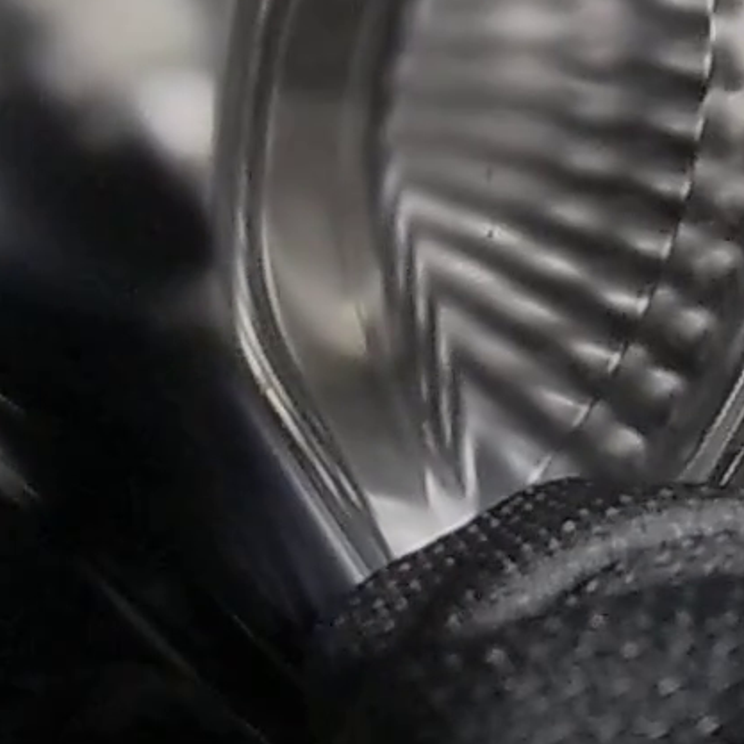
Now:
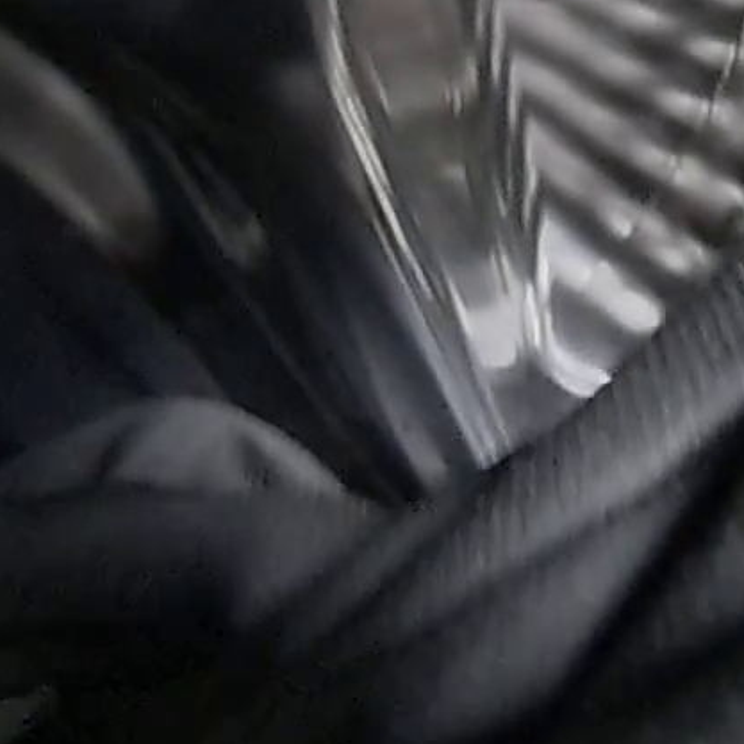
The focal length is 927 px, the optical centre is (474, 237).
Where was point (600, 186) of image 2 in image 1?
[540, 376]
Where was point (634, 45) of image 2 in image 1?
[569, 240]
